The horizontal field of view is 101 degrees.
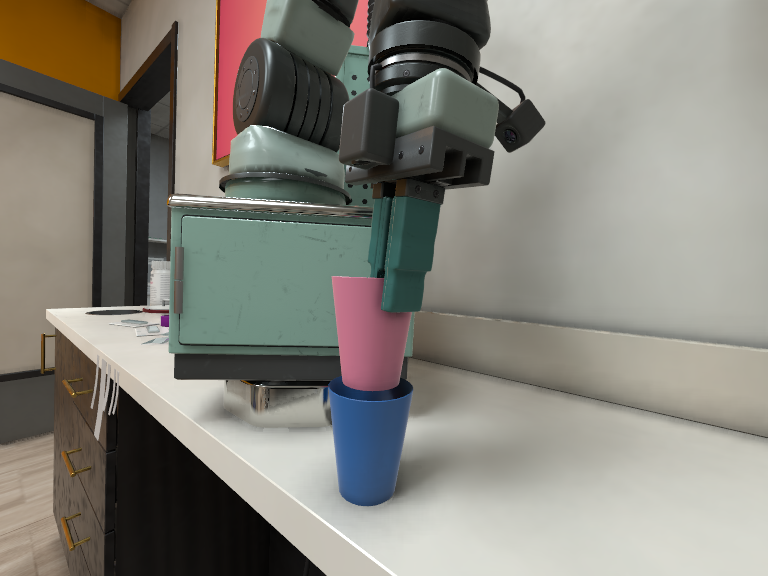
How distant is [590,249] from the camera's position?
48.1cm

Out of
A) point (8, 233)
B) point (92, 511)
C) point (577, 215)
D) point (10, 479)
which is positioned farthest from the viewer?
point (8, 233)

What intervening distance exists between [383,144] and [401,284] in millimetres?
84

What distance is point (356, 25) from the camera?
2.440ft

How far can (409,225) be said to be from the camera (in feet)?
0.642

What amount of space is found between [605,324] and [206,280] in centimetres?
53.1

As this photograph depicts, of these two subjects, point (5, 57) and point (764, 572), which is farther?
point (5, 57)

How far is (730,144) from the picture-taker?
391 mm

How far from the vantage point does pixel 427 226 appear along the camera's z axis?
0.204 metres

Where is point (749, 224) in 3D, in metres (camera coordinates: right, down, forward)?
(0.439, -0.076, 0.381)

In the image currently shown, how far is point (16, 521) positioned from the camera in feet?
4.127

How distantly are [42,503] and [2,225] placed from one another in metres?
1.469

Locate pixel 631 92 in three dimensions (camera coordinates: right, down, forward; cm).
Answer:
(35.2, -27.8, 45.1)

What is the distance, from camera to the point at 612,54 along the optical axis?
1.525 feet

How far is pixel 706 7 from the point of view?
1.327 ft

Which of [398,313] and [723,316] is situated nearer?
[398,313]

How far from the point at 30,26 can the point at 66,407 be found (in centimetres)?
231.4

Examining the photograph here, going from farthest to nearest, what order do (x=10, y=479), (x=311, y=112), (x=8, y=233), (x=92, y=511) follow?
(x=8, y=233) → (x=10, y=479) → (x=92, y=511) → (x=311, y=112)

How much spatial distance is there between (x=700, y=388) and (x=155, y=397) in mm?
696

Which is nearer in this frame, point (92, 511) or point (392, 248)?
point (392, 248)

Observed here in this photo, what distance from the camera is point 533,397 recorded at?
18.15 inches

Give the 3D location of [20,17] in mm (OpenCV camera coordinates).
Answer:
(-2066, -1537, 1803)

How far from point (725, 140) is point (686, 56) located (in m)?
0.125
